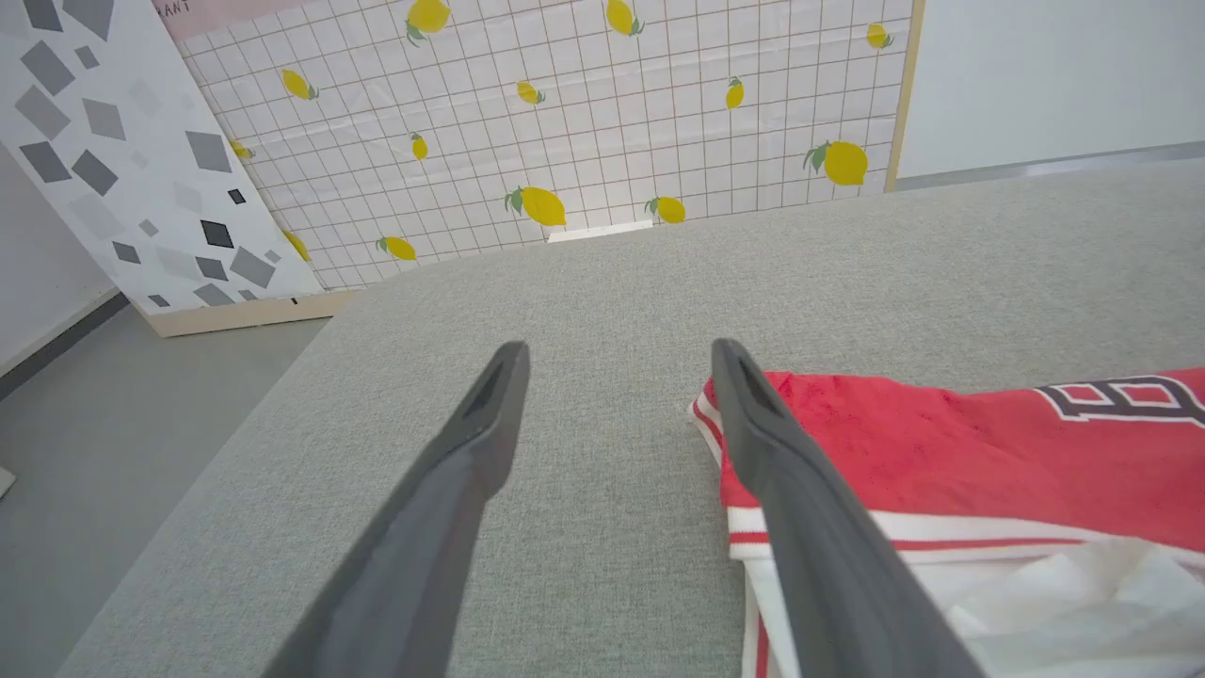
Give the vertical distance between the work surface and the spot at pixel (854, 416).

Its height is 0.9 inches.

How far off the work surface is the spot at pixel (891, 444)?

Its height is 0.7 inches.

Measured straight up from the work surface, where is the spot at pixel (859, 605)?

It's 4.8 inches up.

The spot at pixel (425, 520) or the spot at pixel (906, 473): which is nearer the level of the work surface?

The spot at pixel (906, 473) is lower.

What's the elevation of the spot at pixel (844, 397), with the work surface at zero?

Its height is 1.0 inches.

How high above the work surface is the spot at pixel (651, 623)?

It's 0.0 inches up.

